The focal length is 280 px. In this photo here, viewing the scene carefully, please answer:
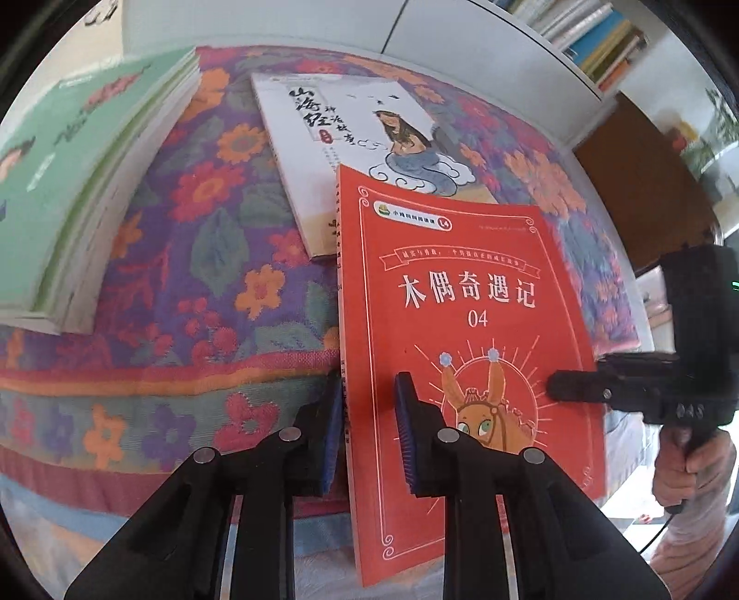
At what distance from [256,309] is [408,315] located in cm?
7.5

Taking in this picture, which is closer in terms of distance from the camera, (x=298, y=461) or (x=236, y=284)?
(x=298, y=461)

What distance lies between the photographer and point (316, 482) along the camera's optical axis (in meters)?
0.064

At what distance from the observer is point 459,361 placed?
14.2 cm

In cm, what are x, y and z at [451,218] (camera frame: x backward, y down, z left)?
(-17.7, -6.0, -5.6)

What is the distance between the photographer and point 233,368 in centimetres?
11.4

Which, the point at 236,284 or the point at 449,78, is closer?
the point at 236,284

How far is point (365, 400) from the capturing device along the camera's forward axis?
0.394ft

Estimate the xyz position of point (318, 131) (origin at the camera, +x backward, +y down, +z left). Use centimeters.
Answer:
(-18.5, -13.5, 3.7)

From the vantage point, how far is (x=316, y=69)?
0.234 meters

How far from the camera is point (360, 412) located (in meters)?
0.117

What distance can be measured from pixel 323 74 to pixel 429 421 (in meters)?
0.331

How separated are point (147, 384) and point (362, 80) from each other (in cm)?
34.3

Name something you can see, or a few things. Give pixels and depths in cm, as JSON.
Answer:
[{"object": "floral cloth", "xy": [185, 286], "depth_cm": 11.9}, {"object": "red book", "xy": [462, 332], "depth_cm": 14.8}]

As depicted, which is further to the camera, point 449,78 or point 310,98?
point 449,78

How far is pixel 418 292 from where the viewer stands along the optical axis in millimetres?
150

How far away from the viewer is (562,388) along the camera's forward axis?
140mm

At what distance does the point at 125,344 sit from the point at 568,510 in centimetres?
17.8
